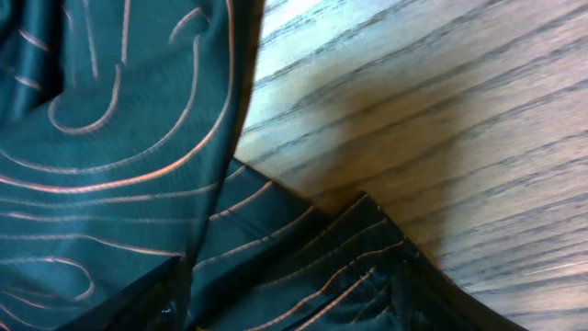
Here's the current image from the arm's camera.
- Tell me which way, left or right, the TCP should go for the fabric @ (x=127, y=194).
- Left
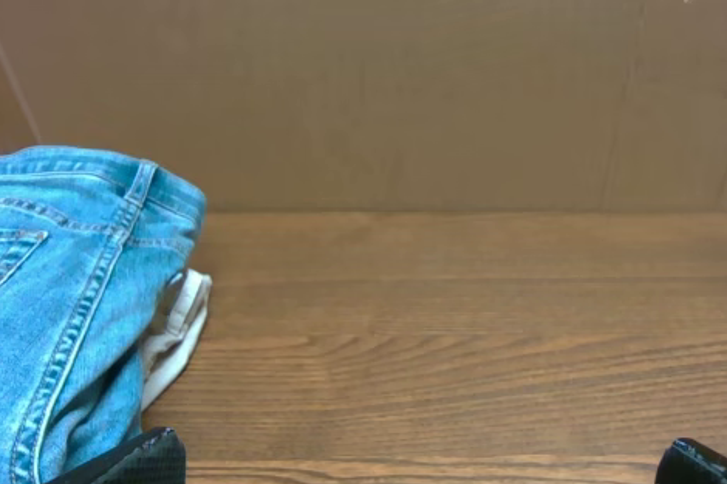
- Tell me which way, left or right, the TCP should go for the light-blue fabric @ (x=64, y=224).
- Left
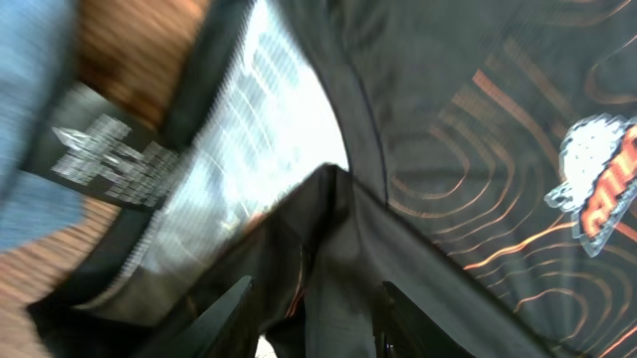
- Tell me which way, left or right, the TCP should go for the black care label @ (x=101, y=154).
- Left
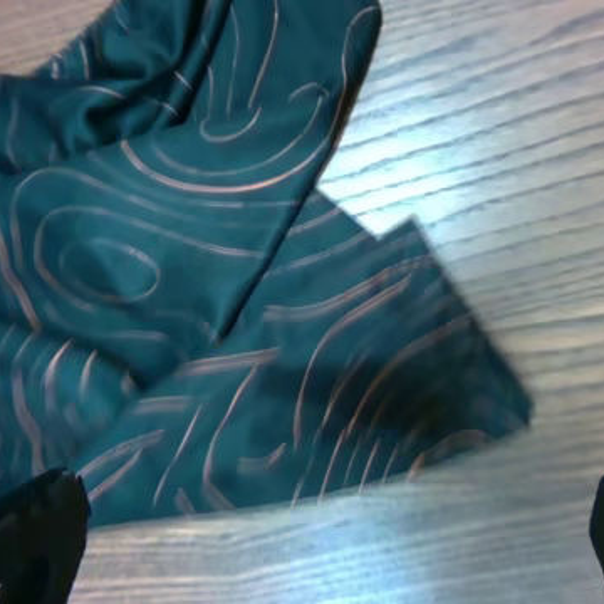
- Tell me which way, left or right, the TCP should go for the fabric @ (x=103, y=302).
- Left
